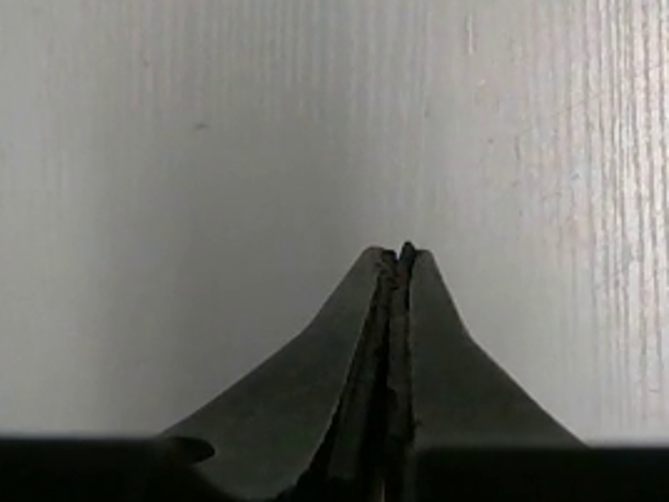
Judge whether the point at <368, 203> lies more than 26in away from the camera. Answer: no
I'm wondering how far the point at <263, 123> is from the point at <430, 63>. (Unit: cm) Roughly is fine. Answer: 5cm
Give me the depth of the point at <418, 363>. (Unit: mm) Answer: 99mm
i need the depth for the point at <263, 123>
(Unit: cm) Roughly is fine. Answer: 27cm
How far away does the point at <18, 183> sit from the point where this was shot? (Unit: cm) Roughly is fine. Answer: 29cm
